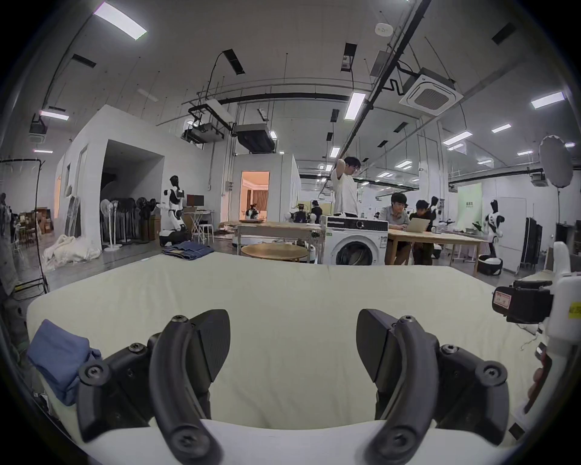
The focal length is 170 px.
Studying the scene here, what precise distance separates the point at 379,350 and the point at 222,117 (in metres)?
5.275

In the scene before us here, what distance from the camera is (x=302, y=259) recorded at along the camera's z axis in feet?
5.989

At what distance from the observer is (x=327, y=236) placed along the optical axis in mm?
1445

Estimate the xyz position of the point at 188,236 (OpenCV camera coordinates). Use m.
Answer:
(-2.211, 0.070, 3.299)

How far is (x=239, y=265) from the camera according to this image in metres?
0.860

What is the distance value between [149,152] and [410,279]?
5529 mm

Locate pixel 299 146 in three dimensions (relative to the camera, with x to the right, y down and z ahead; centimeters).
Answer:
(49.1, -473.0, 864.9)

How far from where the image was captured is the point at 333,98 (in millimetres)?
3181

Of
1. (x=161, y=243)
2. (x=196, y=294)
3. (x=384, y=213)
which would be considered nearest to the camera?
(x=196, y=294)

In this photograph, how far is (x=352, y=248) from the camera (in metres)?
1.478

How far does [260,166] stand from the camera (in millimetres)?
6243

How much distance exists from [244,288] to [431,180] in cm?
734.4

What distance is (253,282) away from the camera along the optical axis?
26.34 inches

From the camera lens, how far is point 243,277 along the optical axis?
27.71 inches

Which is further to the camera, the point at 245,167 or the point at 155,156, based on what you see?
the point at 245,167

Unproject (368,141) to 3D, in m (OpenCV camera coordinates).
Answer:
(4.392, -5.161, 8.250)

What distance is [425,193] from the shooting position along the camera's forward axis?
17.083 ft

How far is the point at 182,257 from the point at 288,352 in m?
0.802

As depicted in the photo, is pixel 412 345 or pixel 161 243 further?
pixel 161 243

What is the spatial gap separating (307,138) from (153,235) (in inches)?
331.74

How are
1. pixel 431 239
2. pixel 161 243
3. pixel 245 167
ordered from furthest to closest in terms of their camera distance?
pixel 245 167 > pixel 161 243 > pixel 431 239

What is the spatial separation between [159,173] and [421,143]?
9273mm
